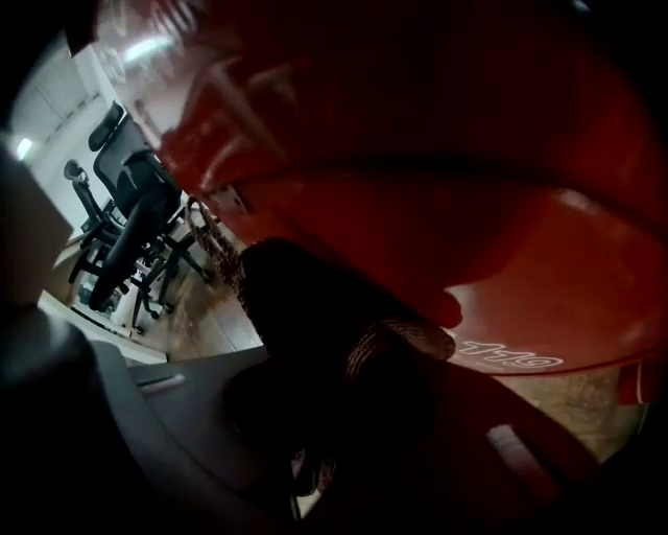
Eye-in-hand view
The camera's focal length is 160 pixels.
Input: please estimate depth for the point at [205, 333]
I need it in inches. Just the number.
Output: 18.0
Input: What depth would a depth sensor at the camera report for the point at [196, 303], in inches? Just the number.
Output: 22.2
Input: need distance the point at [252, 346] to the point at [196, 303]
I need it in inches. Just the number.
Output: 16.7
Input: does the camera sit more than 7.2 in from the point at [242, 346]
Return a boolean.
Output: true
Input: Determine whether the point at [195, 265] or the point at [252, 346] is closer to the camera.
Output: point at [252, 346]
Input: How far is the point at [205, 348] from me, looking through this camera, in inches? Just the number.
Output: 16.7
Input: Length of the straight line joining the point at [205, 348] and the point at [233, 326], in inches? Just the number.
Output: 6.3
